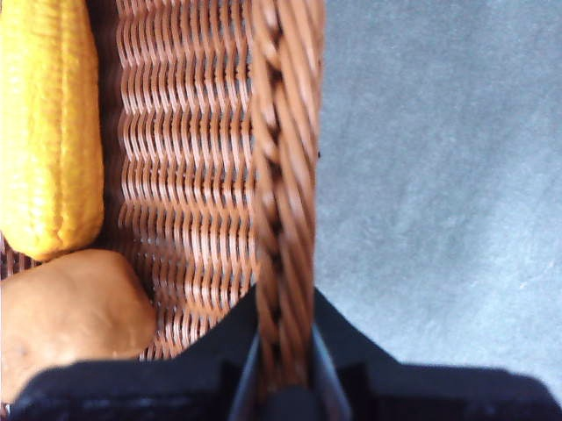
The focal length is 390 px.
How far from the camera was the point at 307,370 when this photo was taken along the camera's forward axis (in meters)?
0.09

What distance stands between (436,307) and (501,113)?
0.12 m

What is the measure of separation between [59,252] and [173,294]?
56mm

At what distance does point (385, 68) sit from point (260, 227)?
0.19 metres

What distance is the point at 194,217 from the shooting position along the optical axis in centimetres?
17.8

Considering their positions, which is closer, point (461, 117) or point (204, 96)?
point (204, 96)

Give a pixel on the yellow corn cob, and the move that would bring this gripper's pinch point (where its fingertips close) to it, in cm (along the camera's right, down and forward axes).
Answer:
(45, 124), offset (-10.7, -6.3, 4.1)

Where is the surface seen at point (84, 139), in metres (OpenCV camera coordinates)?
(-0.095, -0.033, 0.186)

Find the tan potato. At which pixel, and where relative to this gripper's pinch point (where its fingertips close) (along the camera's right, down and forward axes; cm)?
(70, 308), offset (-8.8, 1.4, 2.8)

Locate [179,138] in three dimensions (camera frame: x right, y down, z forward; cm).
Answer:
(-4.9, -3.2, 17.9)

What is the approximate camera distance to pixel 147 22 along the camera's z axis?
0.18 metres

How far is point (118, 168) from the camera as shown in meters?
0.20

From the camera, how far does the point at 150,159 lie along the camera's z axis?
187 millimetres

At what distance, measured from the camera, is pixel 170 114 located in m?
0.18

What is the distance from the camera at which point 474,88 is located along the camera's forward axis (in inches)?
9.10

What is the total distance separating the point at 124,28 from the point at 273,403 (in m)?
0.18

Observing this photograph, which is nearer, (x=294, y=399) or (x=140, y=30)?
(x=294, y=399)

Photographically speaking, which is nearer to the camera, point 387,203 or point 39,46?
point 39,46

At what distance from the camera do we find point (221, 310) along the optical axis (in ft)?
0.57
